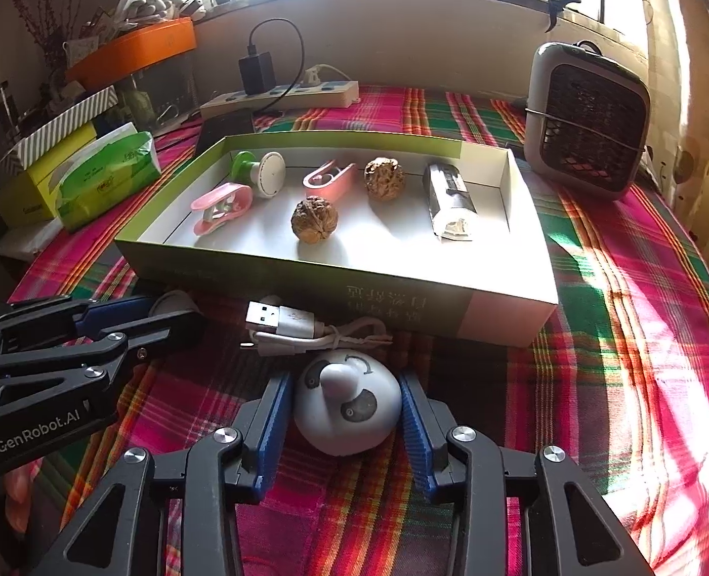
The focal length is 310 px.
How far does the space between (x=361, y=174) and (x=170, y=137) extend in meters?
0.372

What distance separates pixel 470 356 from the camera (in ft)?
0.439

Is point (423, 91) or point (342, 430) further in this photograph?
point (423, 91)

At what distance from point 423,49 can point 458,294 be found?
52.0 centimetres

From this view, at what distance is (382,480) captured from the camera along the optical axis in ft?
0.334

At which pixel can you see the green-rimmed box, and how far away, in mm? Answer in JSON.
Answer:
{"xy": [323, 272], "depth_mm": 126}

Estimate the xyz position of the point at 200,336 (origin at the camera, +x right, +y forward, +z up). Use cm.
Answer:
(-7.4, 13.7, -2.3)

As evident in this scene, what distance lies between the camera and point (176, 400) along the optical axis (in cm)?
12.5

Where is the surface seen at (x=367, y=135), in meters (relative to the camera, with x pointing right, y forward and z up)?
(0.011, 0.219, 0.117)

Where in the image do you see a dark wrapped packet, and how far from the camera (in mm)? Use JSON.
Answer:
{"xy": [449, 196], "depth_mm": 177}

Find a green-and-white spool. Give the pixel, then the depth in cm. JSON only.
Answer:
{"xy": [262, 173], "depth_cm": 20.4}

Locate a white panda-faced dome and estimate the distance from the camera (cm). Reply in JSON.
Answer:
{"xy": [346, 408], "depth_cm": 9.9}

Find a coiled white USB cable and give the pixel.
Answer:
(292, 330)

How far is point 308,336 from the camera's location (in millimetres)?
119

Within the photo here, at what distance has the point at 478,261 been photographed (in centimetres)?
17.1

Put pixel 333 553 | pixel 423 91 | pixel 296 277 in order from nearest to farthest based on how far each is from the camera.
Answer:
1. pixel 333 553
2. pixel 296 277
3. pixel 423 91

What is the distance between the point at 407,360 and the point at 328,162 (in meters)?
0.159

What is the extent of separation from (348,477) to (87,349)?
109 mm

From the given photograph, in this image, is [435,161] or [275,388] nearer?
[275,388]

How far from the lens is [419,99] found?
40.5cm

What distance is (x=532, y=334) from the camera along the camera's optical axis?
0.124m

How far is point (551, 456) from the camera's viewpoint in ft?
0.206
